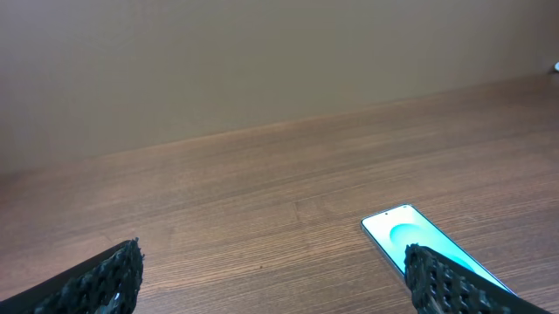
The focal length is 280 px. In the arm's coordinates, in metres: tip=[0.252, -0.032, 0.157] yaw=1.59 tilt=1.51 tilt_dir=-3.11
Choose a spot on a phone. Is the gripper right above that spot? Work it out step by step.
Phone: pixel (398, 227)
Going straight down, the gripper lands: below the picture
Gap right in the picture ≈ 0.113 m
Gap up in the picture ≈ 0.173 m
Picture right, in the arm's axes = (cos(yaw), sin(yaw)) = (cos(1.59), sin(1.59)) = (-0.019, 1.000)
Picture up, in the arm's axes = (-sin(yaw), cos(yaw)) = (-1.000, -0.019)
Move = gap right × picture right + gap up × picture up = 0.113 × (-0.019, 1.000) + 0.173 × (-1.000, -0.019) = (-0.175, 0.110) m
Goal = tip + move = (0.252, -0.032) + (-0.175, 0.110) = (0.077, 0.078) m
Length of the move = √((-0.175)² + 0.110²) = 0.207 m
Lined up (within 0.02 m)? 0.207 ≥ 0.02, so no
